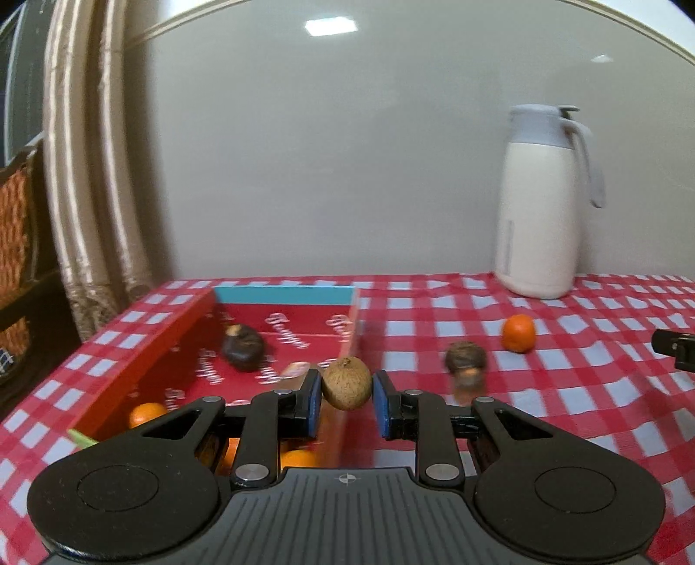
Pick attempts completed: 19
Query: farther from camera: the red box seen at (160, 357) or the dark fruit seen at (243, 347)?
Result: dark fruit
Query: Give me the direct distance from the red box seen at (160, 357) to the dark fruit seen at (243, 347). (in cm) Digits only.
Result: 8.0
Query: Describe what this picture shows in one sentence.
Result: A black two-fingered gripper holds a small round tan object above a table with a checked cloth, a red box, some fruit-like items and a white jug.
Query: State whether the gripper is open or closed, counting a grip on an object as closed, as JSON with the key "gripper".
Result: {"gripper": "closed"}
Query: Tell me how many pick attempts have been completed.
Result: 19 pick attempts have been completed.
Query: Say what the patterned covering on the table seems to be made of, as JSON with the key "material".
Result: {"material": "fabric"}
